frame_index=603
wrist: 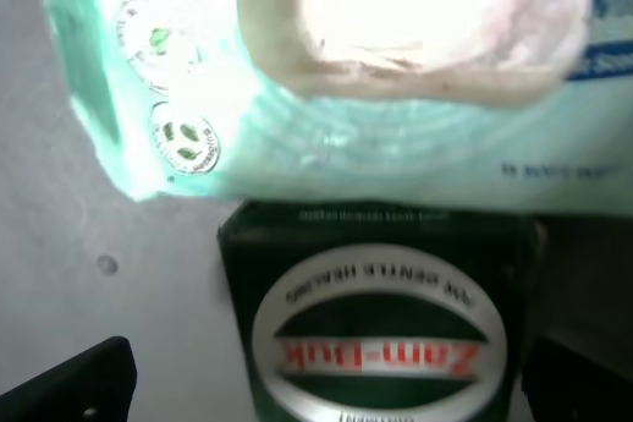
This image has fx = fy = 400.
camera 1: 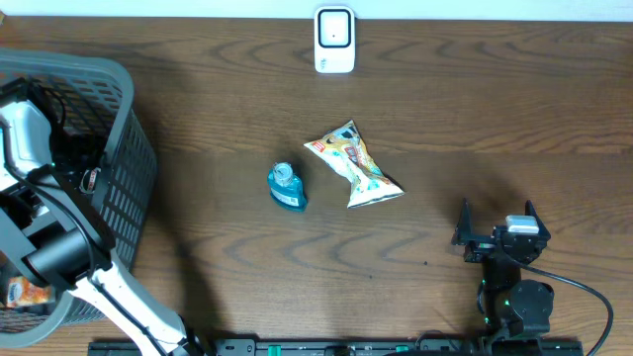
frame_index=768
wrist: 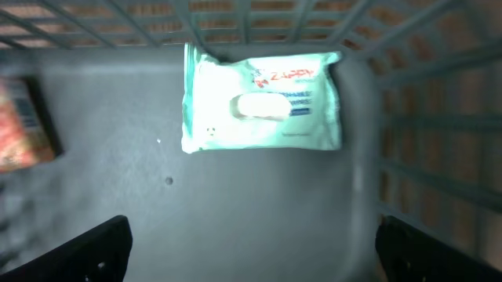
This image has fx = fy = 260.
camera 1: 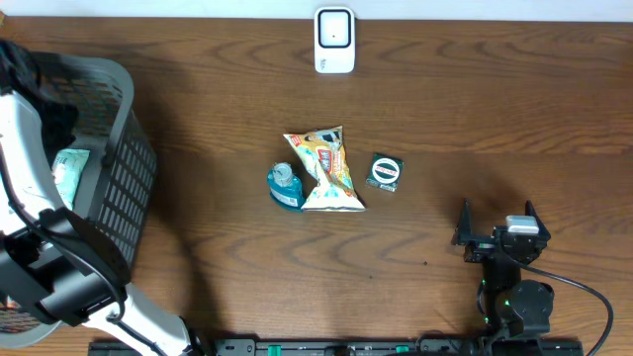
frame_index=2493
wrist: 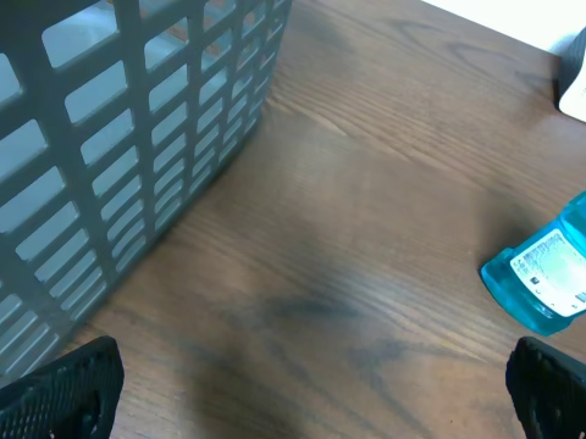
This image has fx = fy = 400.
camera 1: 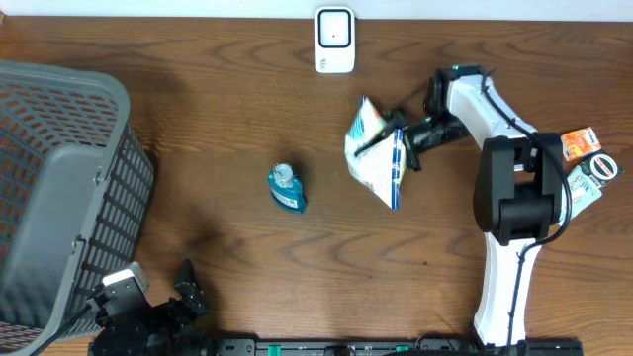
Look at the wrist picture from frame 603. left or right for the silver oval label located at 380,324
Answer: Right
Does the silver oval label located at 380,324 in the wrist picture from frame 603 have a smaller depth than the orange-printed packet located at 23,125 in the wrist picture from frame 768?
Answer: Yep
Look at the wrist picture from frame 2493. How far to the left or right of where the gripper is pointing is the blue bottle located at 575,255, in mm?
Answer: 179 mm to the right
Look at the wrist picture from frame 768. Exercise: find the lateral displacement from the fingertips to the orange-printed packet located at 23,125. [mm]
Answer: 185 mm to the left
